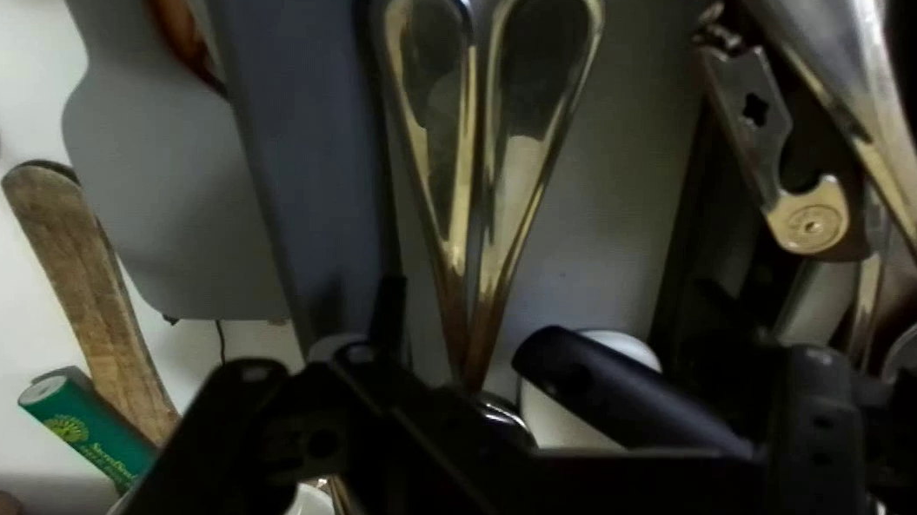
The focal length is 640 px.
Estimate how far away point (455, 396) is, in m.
0.101
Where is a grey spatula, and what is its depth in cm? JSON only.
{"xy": [159, 187], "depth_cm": 17.8}
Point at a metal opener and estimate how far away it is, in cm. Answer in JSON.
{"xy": [811, 221], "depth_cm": 15.1}
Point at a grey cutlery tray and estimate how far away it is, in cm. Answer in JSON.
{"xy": [281, 100], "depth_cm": 12.9}
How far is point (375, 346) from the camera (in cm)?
12.2
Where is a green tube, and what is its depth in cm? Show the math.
Pixel: (85, 424)
Opposite edges: (71, 446), (107, 405)
Size in the image = √((107 − 71)² + (446 − 405)²) = 55 px
Actual size ≈ 2.1 cm
Depth = focal length × actual size / size in the image = 640 × 2.1 / 55 = 24.4 cm
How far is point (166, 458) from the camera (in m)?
0.092
